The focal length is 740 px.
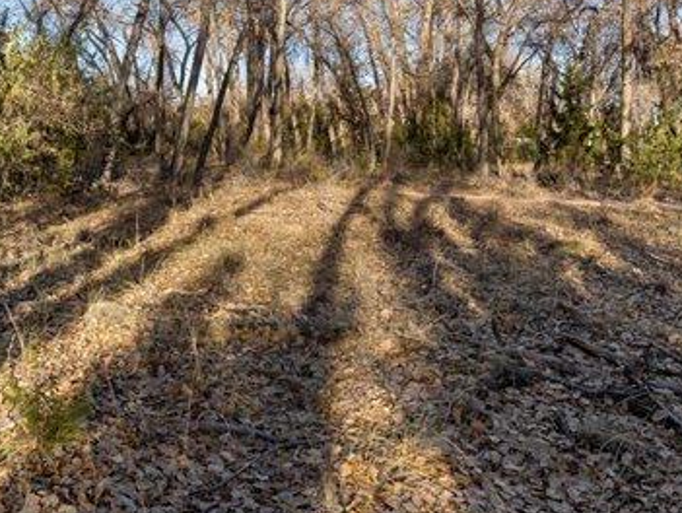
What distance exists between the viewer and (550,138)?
15.5m

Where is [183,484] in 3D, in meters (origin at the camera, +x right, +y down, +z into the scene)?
(-0.77, 1.07, 3.70)

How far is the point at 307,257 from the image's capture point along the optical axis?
789 cm

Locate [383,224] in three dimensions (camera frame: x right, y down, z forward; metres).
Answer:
(0.53, -0.45, 9.66)

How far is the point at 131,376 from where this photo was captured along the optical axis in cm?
477

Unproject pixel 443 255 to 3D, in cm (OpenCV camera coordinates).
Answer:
(107, -5, 815)

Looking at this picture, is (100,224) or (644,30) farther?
(644,30)

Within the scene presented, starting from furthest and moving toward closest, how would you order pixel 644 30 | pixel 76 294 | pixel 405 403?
pixel 644 30, pixel 76 294, pixel 405 403

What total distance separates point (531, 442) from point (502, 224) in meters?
5.40

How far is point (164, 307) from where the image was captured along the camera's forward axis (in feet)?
19.8

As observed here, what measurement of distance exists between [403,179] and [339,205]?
3.52 m

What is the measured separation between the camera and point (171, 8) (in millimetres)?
11629

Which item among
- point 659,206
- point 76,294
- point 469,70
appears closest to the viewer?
point 76,294

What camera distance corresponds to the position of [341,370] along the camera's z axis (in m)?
5.20

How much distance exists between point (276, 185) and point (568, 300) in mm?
6467

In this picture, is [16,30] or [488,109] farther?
[488,109]

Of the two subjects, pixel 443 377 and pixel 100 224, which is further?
pixel 100 224

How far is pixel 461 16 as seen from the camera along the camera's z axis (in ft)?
61.8

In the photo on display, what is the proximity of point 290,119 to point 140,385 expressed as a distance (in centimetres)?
1814

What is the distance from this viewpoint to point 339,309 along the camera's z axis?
637 centimetres

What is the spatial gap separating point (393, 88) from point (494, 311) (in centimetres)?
1380

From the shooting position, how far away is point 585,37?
20.6m

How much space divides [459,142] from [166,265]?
38.8ft
